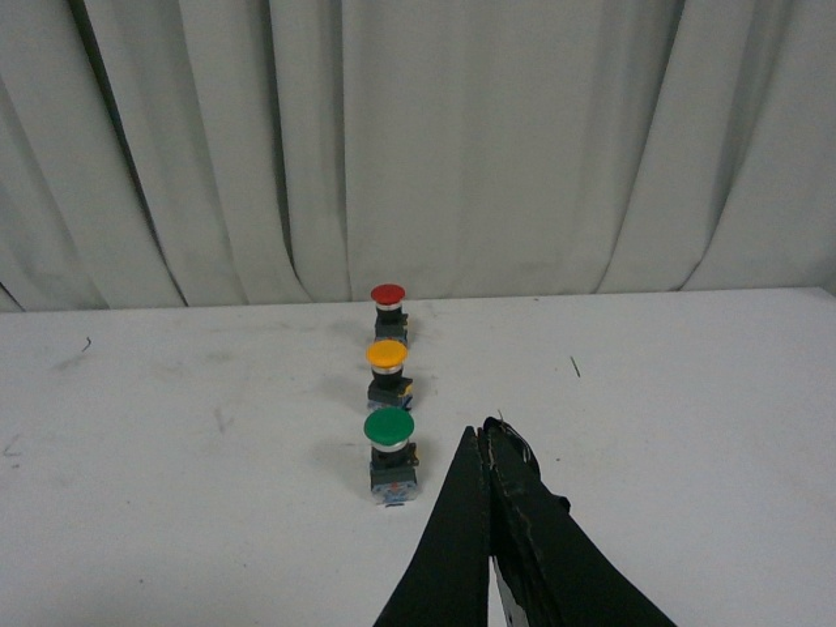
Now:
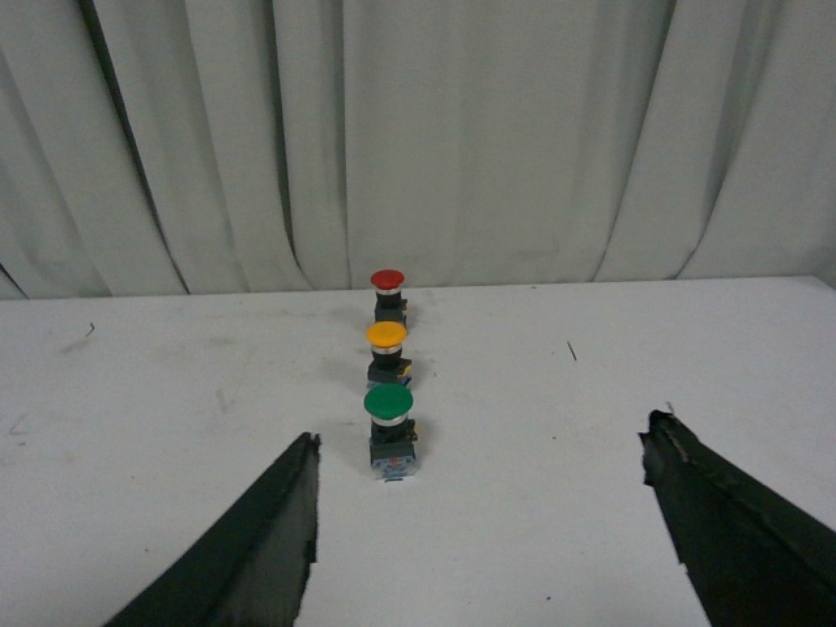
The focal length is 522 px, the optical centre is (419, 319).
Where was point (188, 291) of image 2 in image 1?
[186, 304]
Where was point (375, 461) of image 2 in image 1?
[375, 487]
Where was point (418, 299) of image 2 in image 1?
[419, 312]
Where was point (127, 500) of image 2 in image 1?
[122, 527]
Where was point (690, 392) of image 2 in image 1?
[696, 410]
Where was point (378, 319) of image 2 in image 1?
[378, 335]
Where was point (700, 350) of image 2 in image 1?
[706, 366]
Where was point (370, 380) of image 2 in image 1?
[370, 400]
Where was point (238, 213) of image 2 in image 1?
[236, 226]
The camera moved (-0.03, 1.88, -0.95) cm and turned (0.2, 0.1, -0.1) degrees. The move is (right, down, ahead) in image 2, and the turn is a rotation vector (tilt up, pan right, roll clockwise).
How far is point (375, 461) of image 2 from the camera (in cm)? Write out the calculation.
Match in image 1: (375, 487)
Lens distortion: small
Without the rotation = (375, 487) rotated by (-0.2, -0.1, 0.1) degrees = (374, 489)
Shift in y = 489 - 461 = 28 px
Pixels from centre = 489 - 319 = 170 px
Depth = (focal length * move down - pixels from centre * move ahead) / shift = (522 * 1.88 - 170 * (-0.95)) / 28 = (981.36 - (-161.5)) / 28 = 1142.86 / 28 = 40.8 cm
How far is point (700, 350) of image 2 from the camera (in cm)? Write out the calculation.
Match in image 1: (706, 366)
Lens distortion: small
Without the rotation = (706, 366) rotated by (-0.2, -0.1, 0.1) degrees = (705, 368)
Shift in y = 368 - 350 = 18 px
Pixels from centre = 368 - 319 = 49 px
Depth = (focal length * move down - pixels from centre * move ahead) / shift = (522 * 1.88 - 49 * (-0.95)) / 18 = (981.36 - (-46.55)) / 18 = 1027.91 / 18 = 57.1 cm
